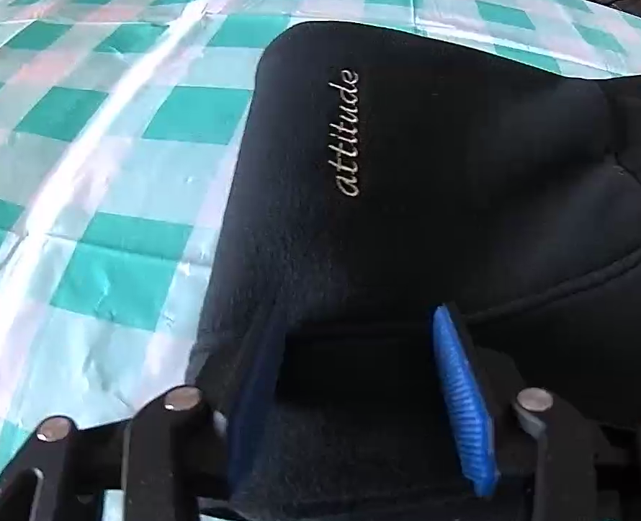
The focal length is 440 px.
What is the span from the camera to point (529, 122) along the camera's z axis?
0.182 meters

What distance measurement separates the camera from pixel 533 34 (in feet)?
1.138

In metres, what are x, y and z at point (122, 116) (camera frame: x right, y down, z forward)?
(-0.129, -0.088, 0.255)

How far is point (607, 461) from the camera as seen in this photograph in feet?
0.206

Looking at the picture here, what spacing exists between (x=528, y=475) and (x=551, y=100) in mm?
187

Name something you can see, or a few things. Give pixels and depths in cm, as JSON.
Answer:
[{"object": "table", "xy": [25, 181], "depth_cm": 22.0}]

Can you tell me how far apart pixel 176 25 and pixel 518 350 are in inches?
14.42

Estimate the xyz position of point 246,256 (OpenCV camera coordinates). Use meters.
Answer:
(-0.024, -0.001, 0.145)

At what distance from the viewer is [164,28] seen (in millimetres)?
337

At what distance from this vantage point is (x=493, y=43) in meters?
0.323

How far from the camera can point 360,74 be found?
18.5cm

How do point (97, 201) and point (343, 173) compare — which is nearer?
point (343, 173)

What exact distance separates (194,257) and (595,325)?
16.2 cm

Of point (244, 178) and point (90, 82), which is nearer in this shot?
point (244, 178)

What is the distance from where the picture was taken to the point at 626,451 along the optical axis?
2.52 inches

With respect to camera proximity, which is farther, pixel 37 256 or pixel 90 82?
pixel 90 82

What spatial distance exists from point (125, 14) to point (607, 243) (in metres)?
0.442

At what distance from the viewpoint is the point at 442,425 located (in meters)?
0.115
